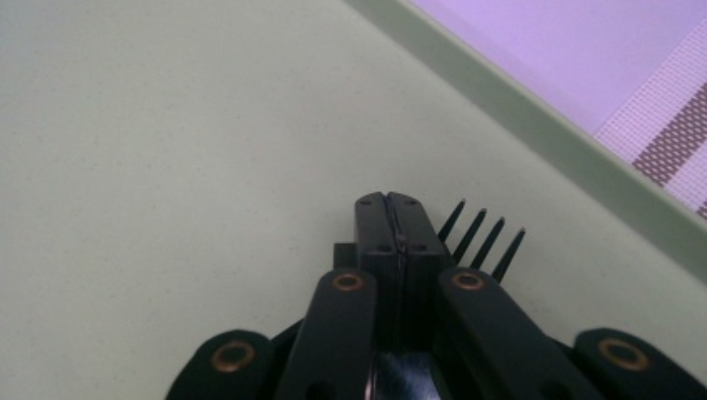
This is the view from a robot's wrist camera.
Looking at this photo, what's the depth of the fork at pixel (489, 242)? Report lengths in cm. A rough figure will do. The estimated depth of the fork at pixel (489, 242) from the camera is 11 centimetres.
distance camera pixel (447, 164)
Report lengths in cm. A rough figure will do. In this image, the depth of pixel (447, 164) is roughly 12 centimetres.
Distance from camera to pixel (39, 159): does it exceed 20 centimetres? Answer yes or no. no
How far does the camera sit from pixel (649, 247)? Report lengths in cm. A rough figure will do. The camera depth at pixel (649, 247) is 11 centimetres.
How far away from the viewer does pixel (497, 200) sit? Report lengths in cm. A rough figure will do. Pixel (497, 200) has a depth from the camera of 12 centimetres.
